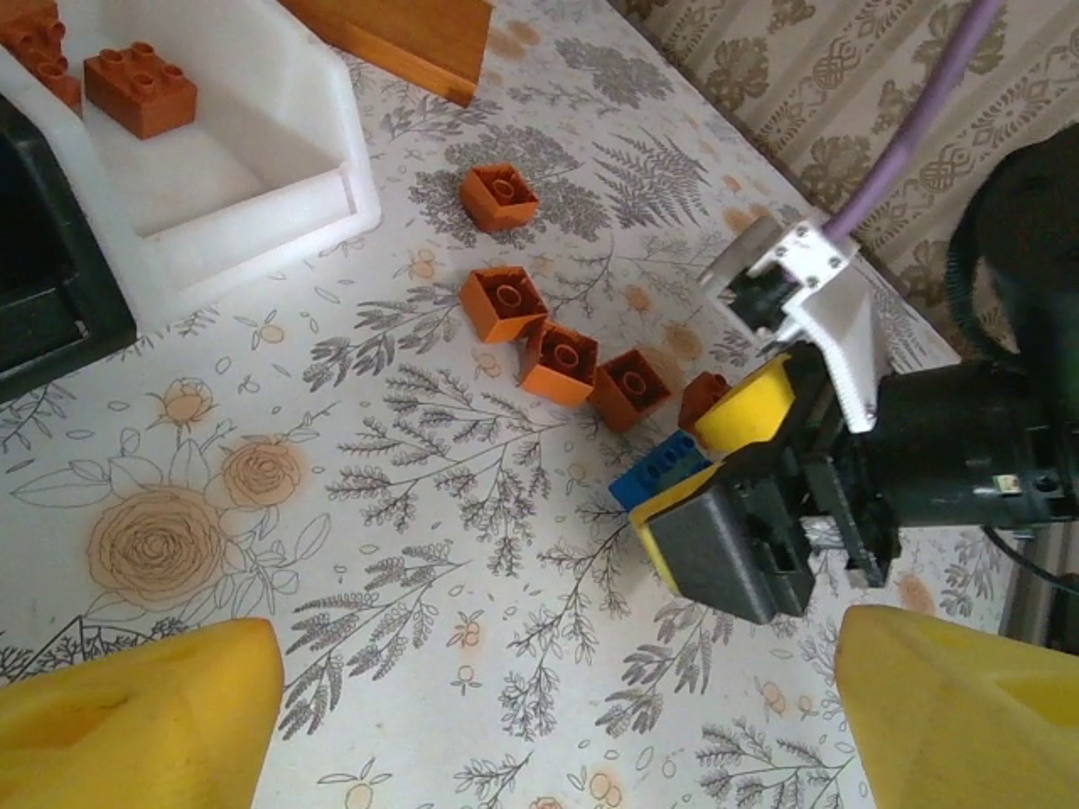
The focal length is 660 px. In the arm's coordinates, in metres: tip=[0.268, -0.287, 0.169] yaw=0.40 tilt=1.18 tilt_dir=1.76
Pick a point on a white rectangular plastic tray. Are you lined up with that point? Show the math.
White rectangular plastic tray: at (329, 117)
Going straight down, the gripper lands at: (337, 796)
Offset right in the image ≈ -0.064 m
Offset up in the image ≈ 0.237 m
Image right, in the arm's axes = (cos(yaw), sin(yaw)) = (cos(0.40), sin(0.40)) = (0.921, 0.389)
Image up, in the arm's axes = (-sin(yaw), cos(yaw)) = (-0.389, 0.921)
Move = offset right * image right + offset up * image up = -0.064 * (0.921, 0.389) + 0.237 * (-0.389, 0.921) = (-0.151, 0.193) m
New position = tip + move = (0.268, -0.287) + (-0.151, 0.193) = (0.117, -0.094) m
Length of the move = sqrt((-0.151)^2 + 0.193^2) = 0.245 m
Lined up (within 0.02 m)? 0.245 >= 0.02, so no
